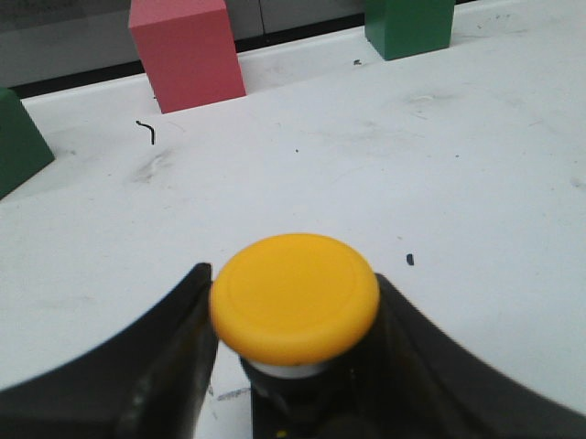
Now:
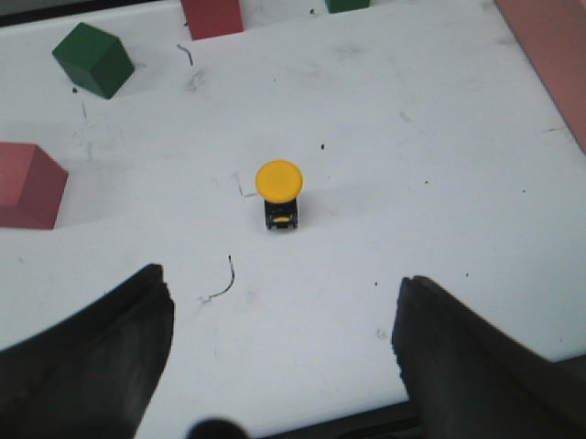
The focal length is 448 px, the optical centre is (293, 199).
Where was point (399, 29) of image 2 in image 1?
[513, 65]
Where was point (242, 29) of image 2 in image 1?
[243, 93]
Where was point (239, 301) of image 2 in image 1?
out of view
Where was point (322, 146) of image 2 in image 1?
[410, 259]
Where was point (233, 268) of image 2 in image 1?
out of view
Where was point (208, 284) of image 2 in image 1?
out of view
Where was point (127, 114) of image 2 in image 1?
[12, 227]
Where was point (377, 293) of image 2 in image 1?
out of view
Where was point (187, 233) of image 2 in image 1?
out of view
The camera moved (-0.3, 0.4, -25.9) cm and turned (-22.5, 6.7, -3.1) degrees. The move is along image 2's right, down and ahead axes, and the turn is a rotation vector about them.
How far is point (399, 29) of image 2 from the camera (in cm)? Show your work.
Same point in image 1: (513, 65)
Lens distortion: small
With the camera's turn undone = (513, 65) rotated by (22.5, -6.7, 3.1) degrees = (503, -136)
Parallax in y = -136 - 29 = -165 px
Pixels from centre = -136 - 199 = -335 px
Depth = (focal length * move down - pixels from centre * move ahead) / parallax = (448 * 0.4 - (-335) * (-25.9)) / (-165) = (179.2 - 8676.5) / (-165) = -8497.3 / (-165) = 51.5 cm
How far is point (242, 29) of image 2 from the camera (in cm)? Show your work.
Same point in image 1: (243, 93)
Lens distortion: small
With the camera's turn undone = (243, 93) rotated by (22.5, -6.7, 3.1) degrees = (185, -135)
Parallax in y = -135 - 29 = -164 px
Pixels from centre = -135 - 199 = -334 px
Depth = (focal length * move down - pixels from centre * move ahead) / parallax = (448 * 0.4 - (-334) * (-25.9)) / (-164) = (179.2 - 8650.6) / (-164) = -8471.4 / (-164) = 51.7 cm
